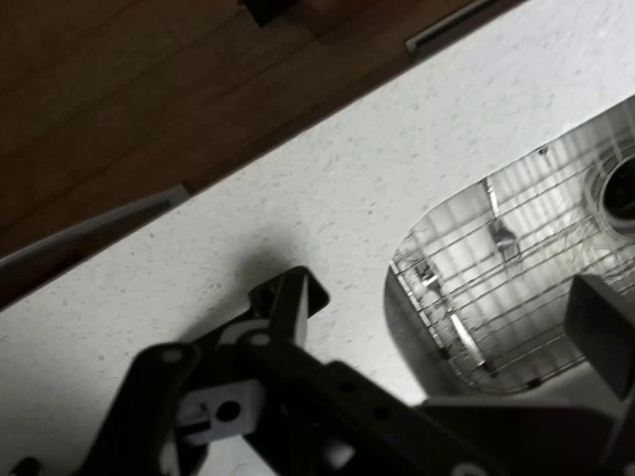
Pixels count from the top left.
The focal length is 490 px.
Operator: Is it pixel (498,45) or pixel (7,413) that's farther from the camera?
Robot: Pixel (7,413)
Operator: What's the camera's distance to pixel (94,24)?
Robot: 122.1 cm
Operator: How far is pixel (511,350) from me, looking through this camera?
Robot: 66.6 cm
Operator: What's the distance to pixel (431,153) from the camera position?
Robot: 36.3 cm
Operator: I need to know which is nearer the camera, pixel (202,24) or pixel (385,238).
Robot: Pixel (385,238)
